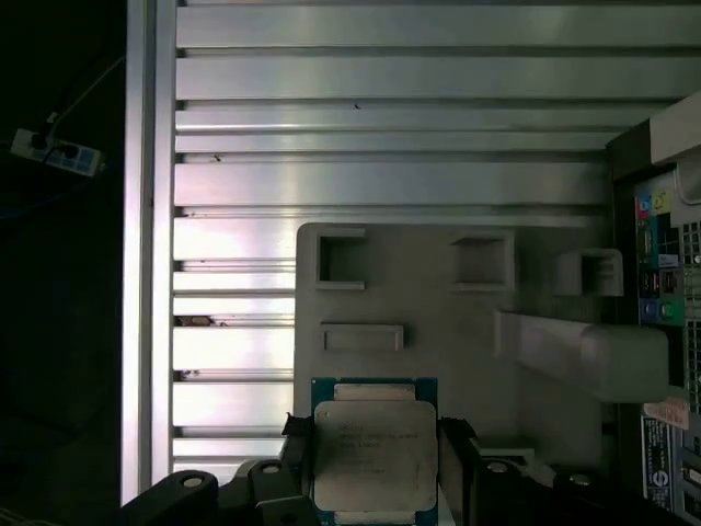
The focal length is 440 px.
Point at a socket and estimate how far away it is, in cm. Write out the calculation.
Location: (85, 163)
Endpoints: (53, 167), (61, 140)
Apparent size = √((61 - 53)² + (167 - 140)²) = 28 px
Physical size ≈ 7.1 cm
Depth = focal length × physical size / apparent size = 440 × 7.1 / 28 = 111.6 cm
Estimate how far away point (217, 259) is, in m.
0.316
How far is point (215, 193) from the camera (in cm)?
31.7
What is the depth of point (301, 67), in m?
0.320
